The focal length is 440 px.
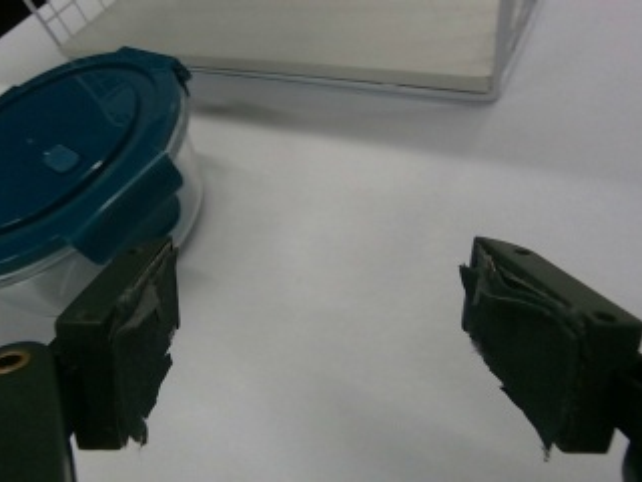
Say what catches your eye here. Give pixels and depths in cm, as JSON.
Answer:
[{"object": "container", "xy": [39, 191], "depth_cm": 17.2}]

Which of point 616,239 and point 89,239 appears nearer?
point 89,239

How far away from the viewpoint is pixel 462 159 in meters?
0.23

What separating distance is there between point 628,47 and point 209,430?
0.937ft

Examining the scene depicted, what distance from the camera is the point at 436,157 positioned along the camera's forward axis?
0.753ft

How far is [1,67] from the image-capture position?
42.7 centimetres

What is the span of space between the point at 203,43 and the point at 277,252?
0.21 m

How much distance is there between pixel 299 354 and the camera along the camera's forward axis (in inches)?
7.19

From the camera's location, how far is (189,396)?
0.594 ft

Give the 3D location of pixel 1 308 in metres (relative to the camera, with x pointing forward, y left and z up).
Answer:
(0.231, 0.181, -0.038)

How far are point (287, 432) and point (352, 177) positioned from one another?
5.11 inches

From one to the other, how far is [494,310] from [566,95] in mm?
194

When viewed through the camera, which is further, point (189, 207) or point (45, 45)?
point (45, 45)

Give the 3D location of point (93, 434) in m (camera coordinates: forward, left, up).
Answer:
(0.069, 0.038, -0.032)

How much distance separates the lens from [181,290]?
214 mm

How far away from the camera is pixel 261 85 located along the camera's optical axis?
30.0cm

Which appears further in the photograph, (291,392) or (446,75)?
(446,75)

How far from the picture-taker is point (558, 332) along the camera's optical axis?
0.07m
